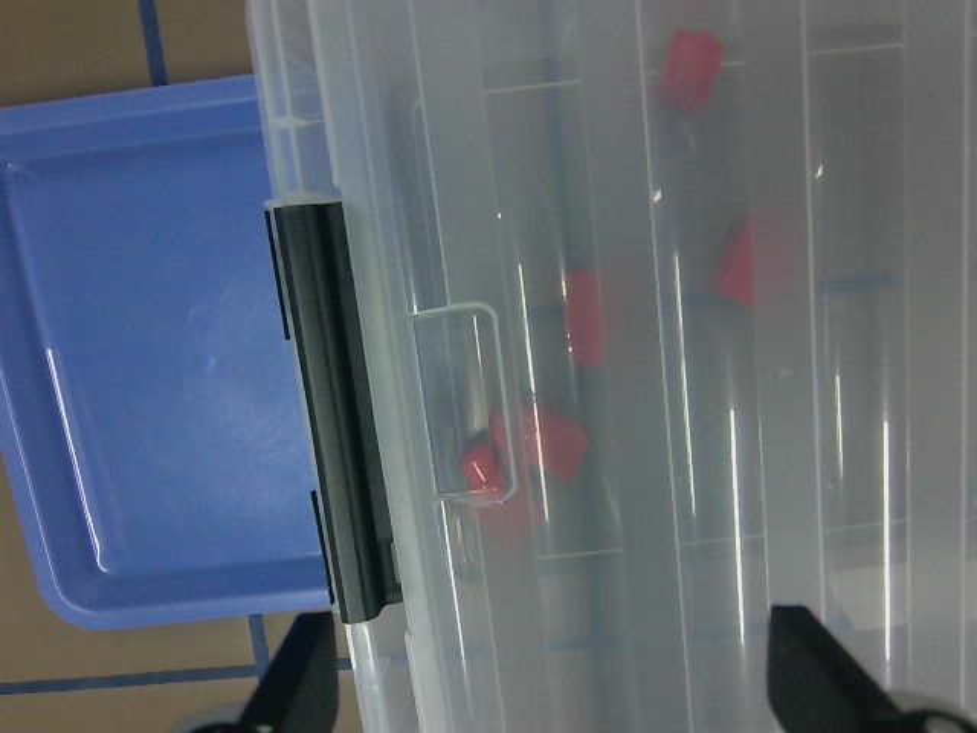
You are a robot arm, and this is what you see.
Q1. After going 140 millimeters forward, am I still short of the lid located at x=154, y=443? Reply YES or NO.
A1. YES.

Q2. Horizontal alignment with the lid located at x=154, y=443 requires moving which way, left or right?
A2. left

